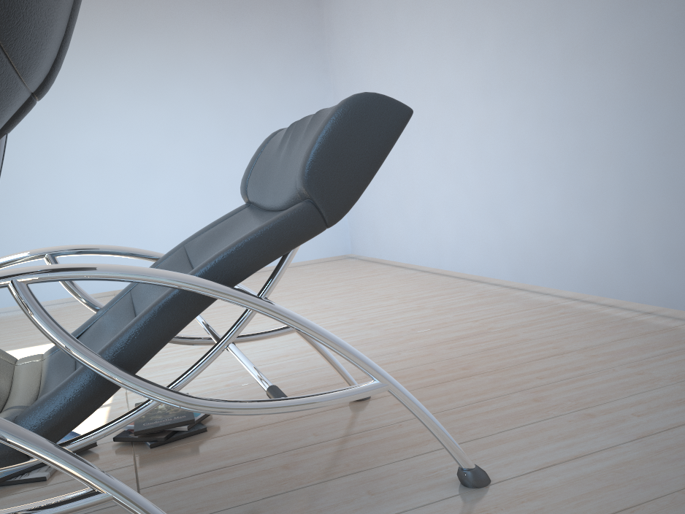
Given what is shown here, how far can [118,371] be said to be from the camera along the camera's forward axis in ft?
4.14

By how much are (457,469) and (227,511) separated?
0.59 meters

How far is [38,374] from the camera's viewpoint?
1732mm

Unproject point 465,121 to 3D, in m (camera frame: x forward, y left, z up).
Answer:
(4.23, -0.80, 0.89)

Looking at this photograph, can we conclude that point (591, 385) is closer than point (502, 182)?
Yes

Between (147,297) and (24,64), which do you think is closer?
(24,64)

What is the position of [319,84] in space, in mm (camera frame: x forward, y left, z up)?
(6391, 226, 1701)

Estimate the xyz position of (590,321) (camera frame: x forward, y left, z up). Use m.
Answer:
(2.97, -1.14, -0.30)

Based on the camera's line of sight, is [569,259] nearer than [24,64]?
No

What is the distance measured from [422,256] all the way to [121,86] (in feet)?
10.1

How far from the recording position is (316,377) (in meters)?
2.60

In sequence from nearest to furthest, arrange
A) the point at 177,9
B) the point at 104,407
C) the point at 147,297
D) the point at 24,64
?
the point at 24,64, the point at 147,297, the point at 104,407, the point at 177,9

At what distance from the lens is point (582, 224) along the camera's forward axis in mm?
3330

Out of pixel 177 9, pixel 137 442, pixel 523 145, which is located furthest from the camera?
pixel 177 9

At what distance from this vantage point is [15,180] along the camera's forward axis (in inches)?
218

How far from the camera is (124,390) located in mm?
2731

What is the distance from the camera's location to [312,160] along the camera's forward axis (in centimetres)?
141

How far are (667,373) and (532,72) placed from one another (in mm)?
1947

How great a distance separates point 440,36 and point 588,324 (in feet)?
7.70

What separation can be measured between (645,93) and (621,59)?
0.71 ft

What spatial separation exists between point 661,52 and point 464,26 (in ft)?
5.24

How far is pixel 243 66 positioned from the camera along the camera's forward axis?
6.13 metres

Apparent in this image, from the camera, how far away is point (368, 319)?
11.7 feet
